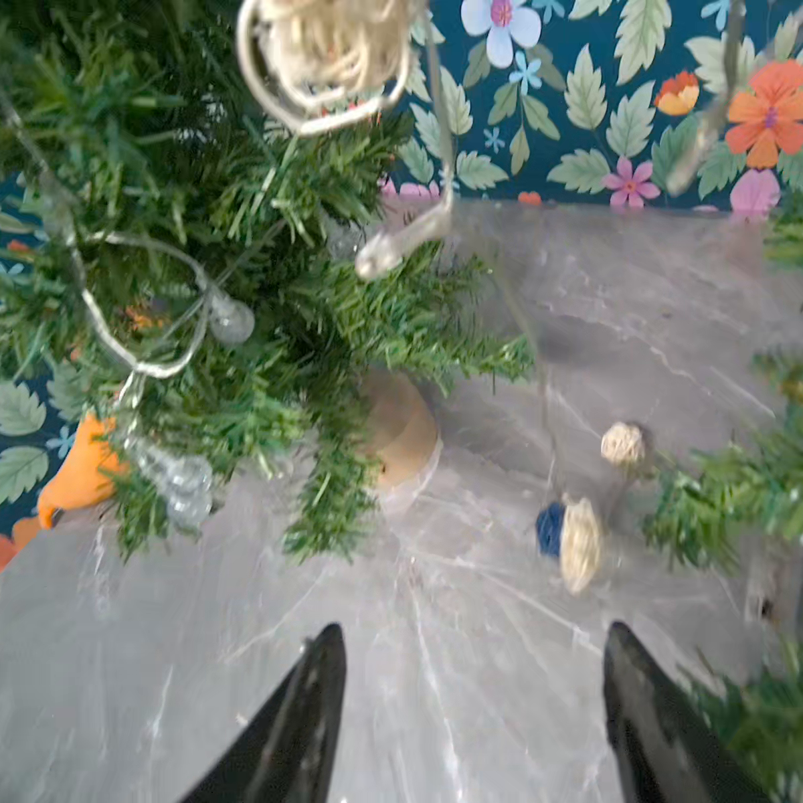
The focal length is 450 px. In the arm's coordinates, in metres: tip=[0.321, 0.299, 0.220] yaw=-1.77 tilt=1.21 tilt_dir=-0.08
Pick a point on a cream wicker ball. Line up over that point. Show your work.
Cream wicker ball: pixel (623, 444)
Where the gripper would land: (578, 753)
Offset right in the image: about 0.062 m
Offset up in the image: about 0.173 m
Image right, in the arm's axes = (cos(yaw), sin(yaw)) = (cos(-1.77), sin(-1.77)) = (-0.198, -0.980)
Image up, in the arm's axes = (-sin(yaw), cos(yaw)) = (0.980, -0.198)
Move = offset right * image right + offset up * image up = 0.062 * (-0.198, -0.980) + 0.173 * (0.980, -0.198) = (0.157, -0.095) m
Target = tip + move = (0.321, 0.299) + (0.157, -0.095) = (0.478, 0.204) m
Distance to move = sqrt(0.157^2 + (-0.095)^2) = 0.184 m
Lined up already (within 0.02 m)? 0.184 >= 0.02, so no
